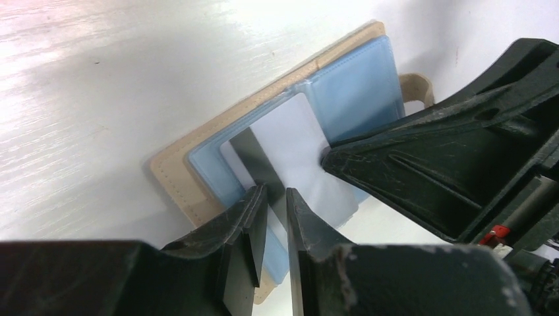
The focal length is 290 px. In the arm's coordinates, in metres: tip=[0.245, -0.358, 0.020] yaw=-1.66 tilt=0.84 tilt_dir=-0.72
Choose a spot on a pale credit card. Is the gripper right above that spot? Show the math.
Pale credit card: at (296, 148)
Where the gripper would land: (270, 190)
Error right in the image ≈ 0.016 m
Error up in the image ≈ 0.022 m
Image right, in the arm's axes = (cos(yaw), sin(yaw)) = (cos(-1.66), sin(-1.66)) = (-0.089, -0.996)
Image up, in the arm's axes = (-sin(yaw), cos(yaw)) = (0.996, -0.089)
Move = error right · image right + error up · image up = 0.016 · (-0.089, -0.996) + 0.022 · (0.996, -0.089) = (0.020, -0.018) m
Goal = tip + move = (0.245, -0.358) + (0.020, -0.018) = (0.265, -0.376) m
Length of the move = √(0.020² + (-0.018)²) = 0.027 m
Lined up (within 0.02 m)? 0.027 ≥ 0.02, so no
